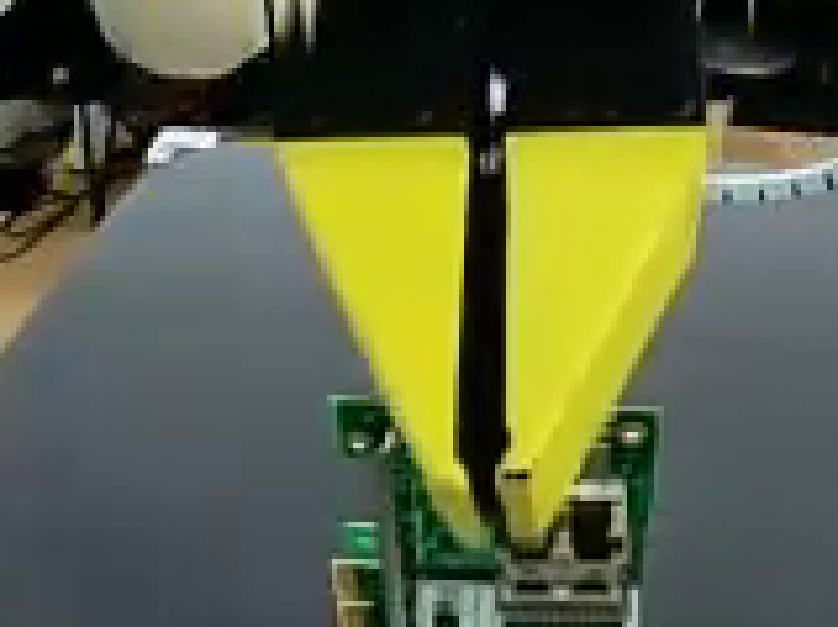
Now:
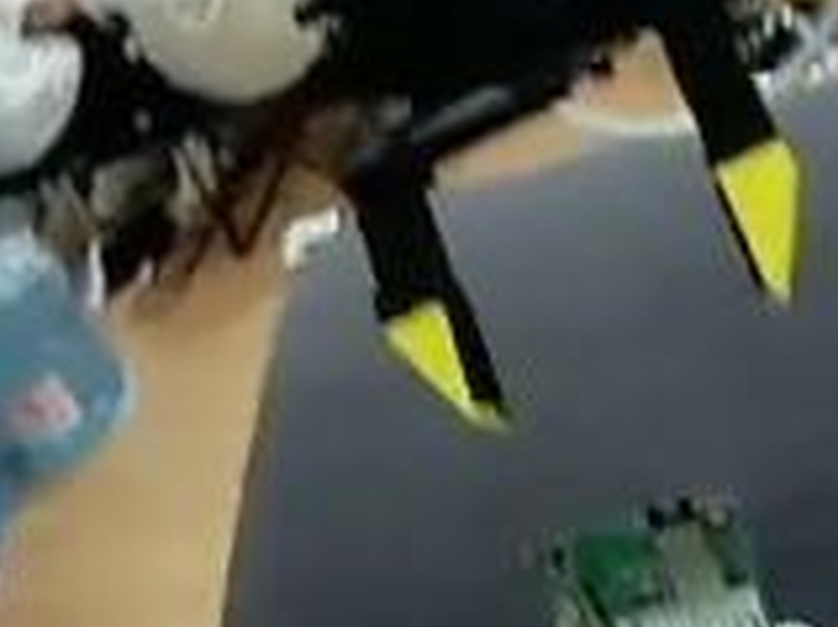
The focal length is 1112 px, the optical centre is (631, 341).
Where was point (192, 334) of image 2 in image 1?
[17, 287]
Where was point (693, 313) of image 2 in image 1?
hidden
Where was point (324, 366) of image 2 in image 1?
[144, 268]
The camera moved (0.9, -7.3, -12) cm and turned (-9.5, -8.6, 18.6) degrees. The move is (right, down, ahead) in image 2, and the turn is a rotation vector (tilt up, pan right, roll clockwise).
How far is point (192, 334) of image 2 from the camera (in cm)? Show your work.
Same point in image 1: (17, 287)
Lens distortion: too large to triangulate
Depth ≈ 215.6 cm
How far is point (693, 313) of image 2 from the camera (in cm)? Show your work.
Same point in image 1: hidden, so can't triangulate
Depth ≈ 61.4 cm
